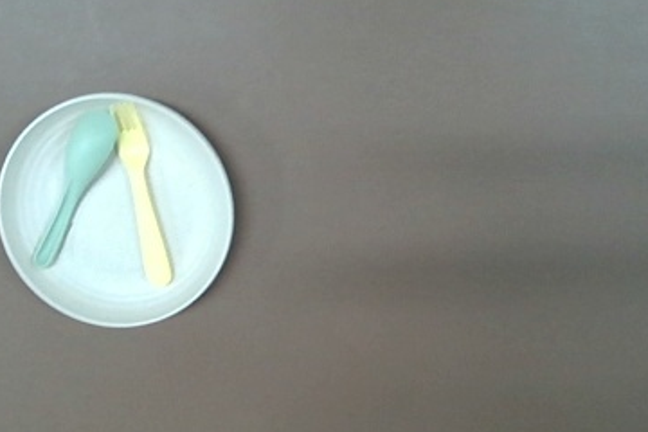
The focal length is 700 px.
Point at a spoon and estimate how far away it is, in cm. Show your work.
Location: (71, 186)
Opposite edges: (61, 252), (105, 101)
Size in pixels = sqrt((105 - 61)^2 + (252 - 101)^2) = 157 px
True size ≈ 13.8 cm
Depth = focal length * true size / size in pixels = 700 * 13.8 / 157 = 61.5 cm
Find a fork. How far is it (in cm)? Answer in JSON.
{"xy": [143, 215], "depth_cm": 60.2}
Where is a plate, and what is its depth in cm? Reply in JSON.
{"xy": [195, 189], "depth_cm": 60.1}
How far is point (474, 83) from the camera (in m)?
0.576
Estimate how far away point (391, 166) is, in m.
0.594
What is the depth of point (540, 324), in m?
0.622
